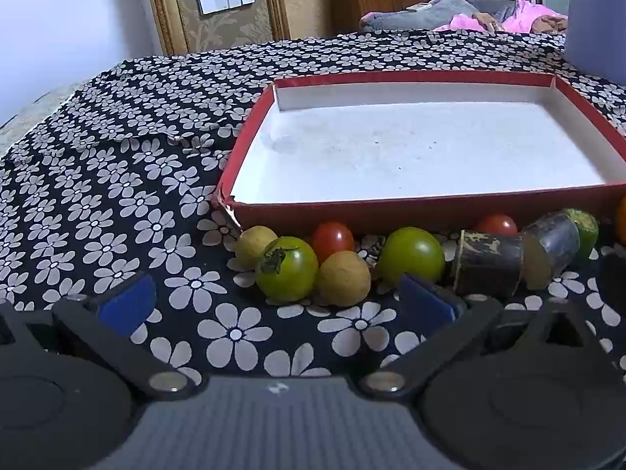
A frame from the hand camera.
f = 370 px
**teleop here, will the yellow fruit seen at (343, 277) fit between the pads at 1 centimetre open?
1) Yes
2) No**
2) No

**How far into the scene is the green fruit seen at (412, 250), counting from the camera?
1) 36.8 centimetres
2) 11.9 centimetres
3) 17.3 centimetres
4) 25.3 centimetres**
3) 17.3 centimetres

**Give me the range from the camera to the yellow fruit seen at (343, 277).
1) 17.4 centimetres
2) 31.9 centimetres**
1) 17.4 centimetres

